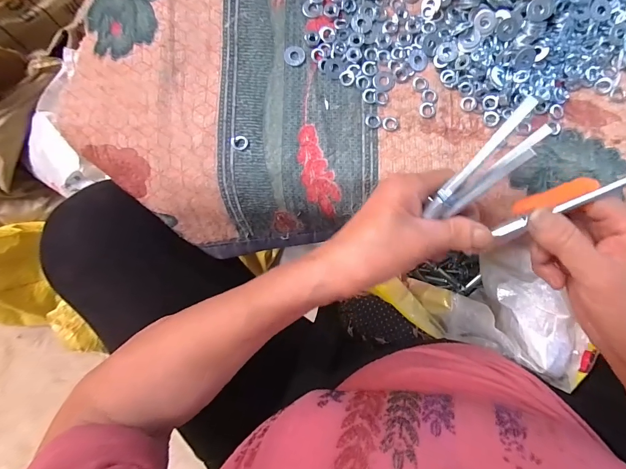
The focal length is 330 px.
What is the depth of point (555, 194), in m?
0.235
